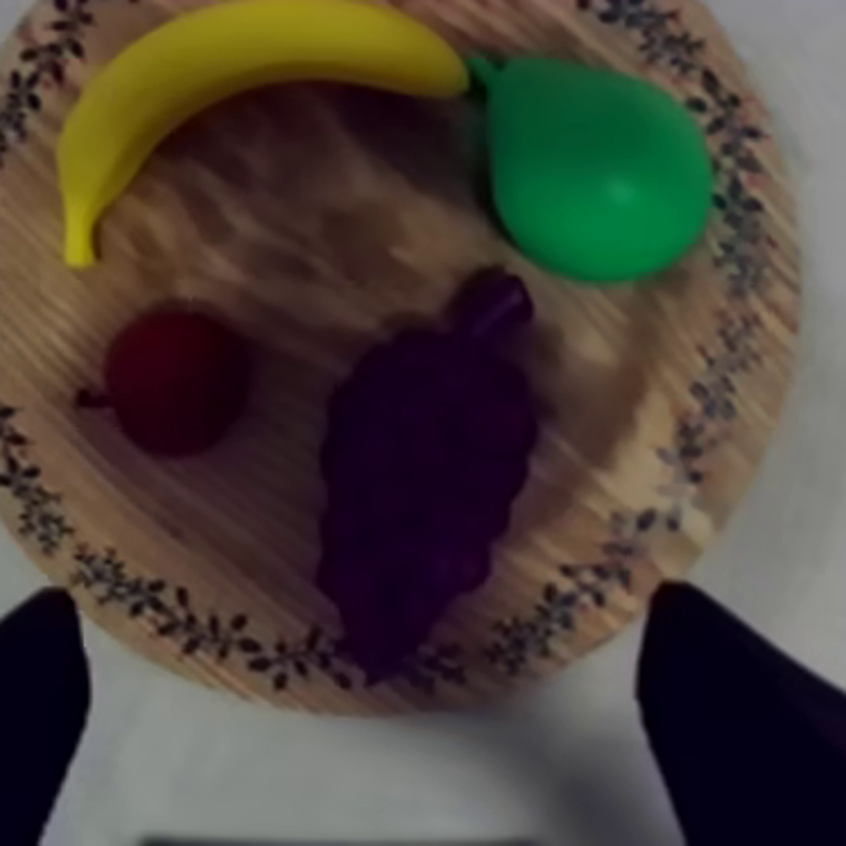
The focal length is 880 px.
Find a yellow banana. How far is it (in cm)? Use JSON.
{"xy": [227, 73], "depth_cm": 25.4}
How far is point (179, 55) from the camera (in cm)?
25.0
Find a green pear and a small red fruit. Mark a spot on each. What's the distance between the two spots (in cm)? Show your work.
Green pear: at (596, 166), depth ≈ 22.1 cm
Small red fruit: at (170, 381), depth ≈ 25.8 cm
Offset across the image ≈ 13.2 cm
Depth offset = 25.8 - 22.1 = 3.7 cm
Distance = √(offset across the image² + depth offset²) = √(13.2² + 3.7²) = 13.7 cm
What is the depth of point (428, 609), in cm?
26.6
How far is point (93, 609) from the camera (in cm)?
30.6
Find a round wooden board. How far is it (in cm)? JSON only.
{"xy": [679, 428], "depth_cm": 28.2}
